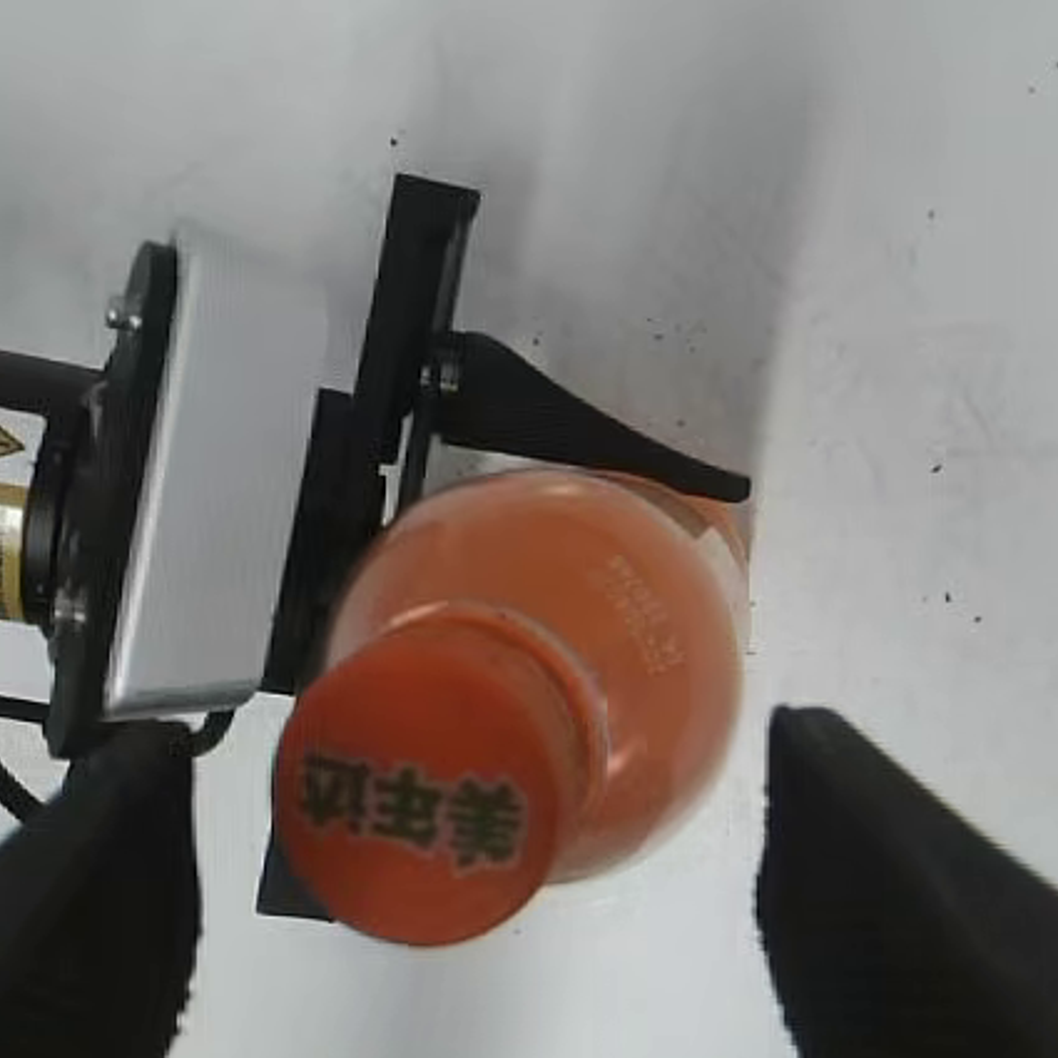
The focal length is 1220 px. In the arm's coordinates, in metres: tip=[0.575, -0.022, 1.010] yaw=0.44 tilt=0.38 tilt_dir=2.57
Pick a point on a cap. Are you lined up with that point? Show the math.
Cap: at (429, 790)
Spot straight below the gripper: (482, 808)
Gap right in the picture ≈ -0.003 m
Gap up in the picture ≈ 0.005 m
Picture right, in the arm's axes = (cos(yaw), sin(yaw)) = (cos(0.44), sin(0.44)) = (0.905, 0.426)
Picture up, in the arm's axes = (-sin(yaw), cos(yaw)) = (-0.426, 0.905)
Move = gap right × picture right + gap up × picture up = -0.003 × (0.905, 0.426) + 0.005 × (-0.426, 0.905) = (-0.005, 0.003) m
New position = tip + move = (0.575, -0.022) + (-0.005, 0.003) = (0.570, -0.019) m
Length of the move = √((-0.005)² + 0.003²) = 0.006 m
Lined up (within 0.02 m)? 0.006 < 0.02, so yes
